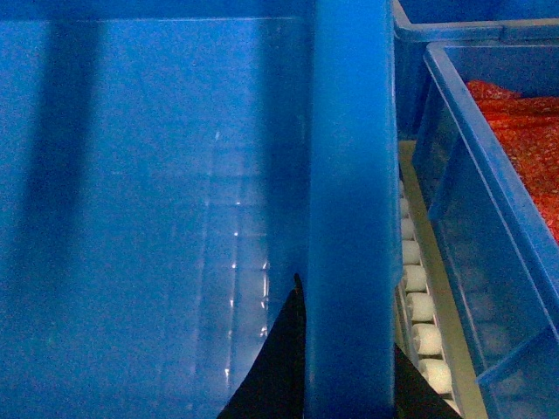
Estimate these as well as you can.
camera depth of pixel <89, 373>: 21 centimeters
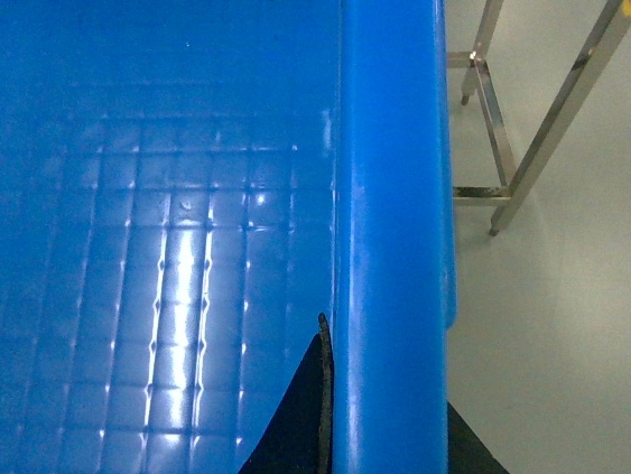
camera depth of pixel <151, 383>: 22 centimeters
